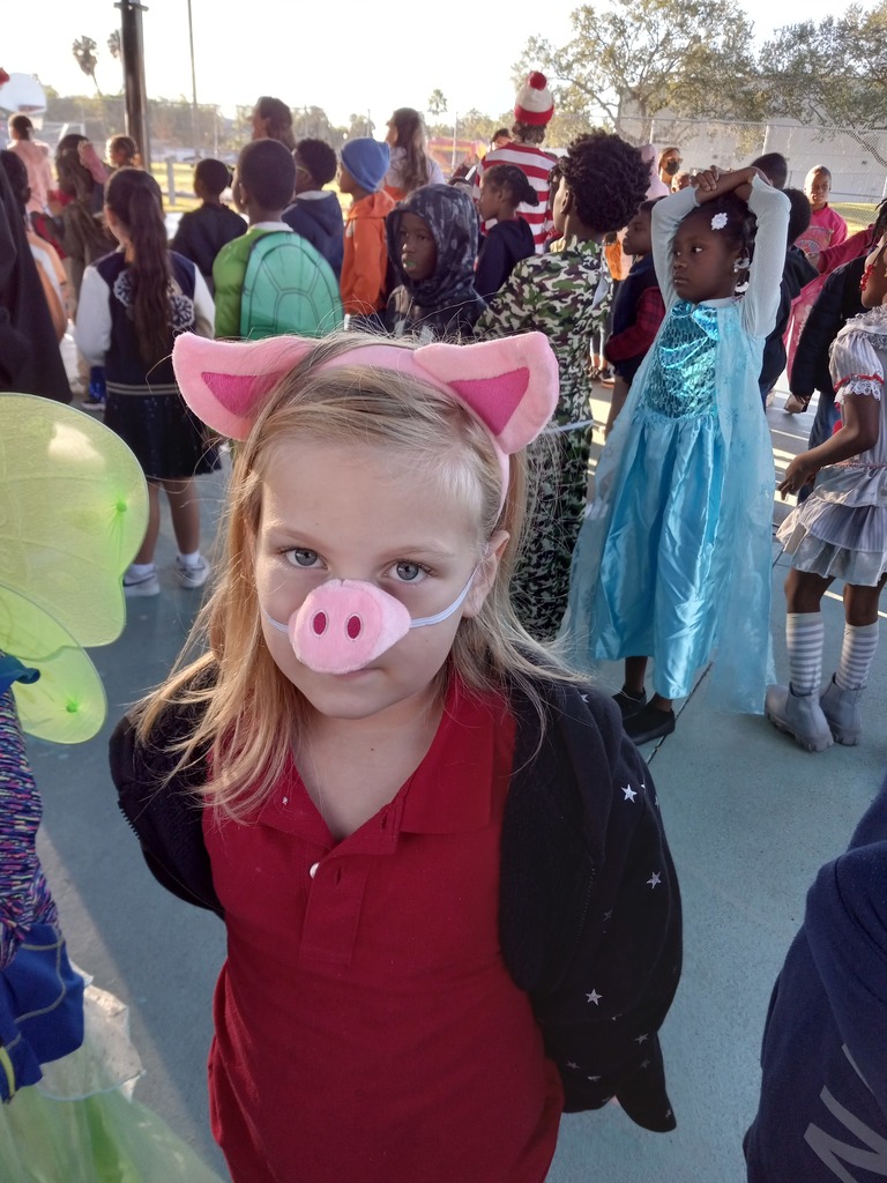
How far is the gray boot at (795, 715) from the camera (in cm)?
240.8
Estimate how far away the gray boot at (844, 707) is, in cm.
245.3
